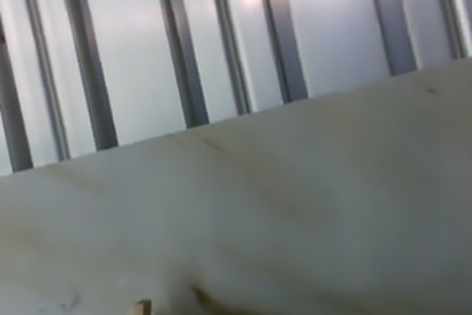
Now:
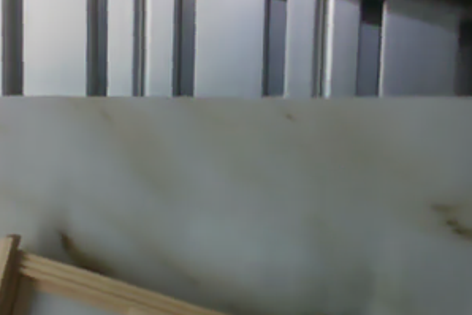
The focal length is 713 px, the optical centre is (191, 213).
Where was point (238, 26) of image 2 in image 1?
[344, 7]
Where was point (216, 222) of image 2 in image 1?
[371, 237]
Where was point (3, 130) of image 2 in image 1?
[108, 190]
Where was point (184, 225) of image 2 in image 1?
[334, 249]
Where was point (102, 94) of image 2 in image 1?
[206, 124]
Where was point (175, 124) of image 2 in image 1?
[296, 136]
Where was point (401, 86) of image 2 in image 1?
out of view
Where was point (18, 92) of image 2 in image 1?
[114, 146]
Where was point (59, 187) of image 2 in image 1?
[181, 238]
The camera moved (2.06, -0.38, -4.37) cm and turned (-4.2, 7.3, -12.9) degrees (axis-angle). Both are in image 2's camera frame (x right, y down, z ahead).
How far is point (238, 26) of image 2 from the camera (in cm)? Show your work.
In image 1: (344, 7)
Lens distortion: small
Corrected for the turn = (344, 7) rotated by (4.2, -7.3, 12.9) degrees = (302, -15)
Shift in x = 302 − 238 = 64 px
Pixels from centre = 302 − 191 = 111 px
Depth = (focal length × move right − pixels from centre × move ahead) / shift = (713 × 2.06 − 111 × (-4.37)) / 64 = (1468.78 − (-485.07)) / 64 = 1953.85 / 64 = 30.5 cm
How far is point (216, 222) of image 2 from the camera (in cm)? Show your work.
In image 1: (371, 237)
Lens distortion: small
Corrected for the turn = (371, 237) rotated by (4.2, -7.3, 12.9) degrees = (274, 214)
Shift in x = 274 − 216 = 58 px
Pixels from centre = 274 − 191 = 83 px
Depth = (focal length × move right − pixels from centre × move ahead) / shift = (713 × 2.06 − 83 × (-4.37)) / 58 = (1468.78 − (-362.71)) / 58 = 1831.49 / 58 = 31.6 cm
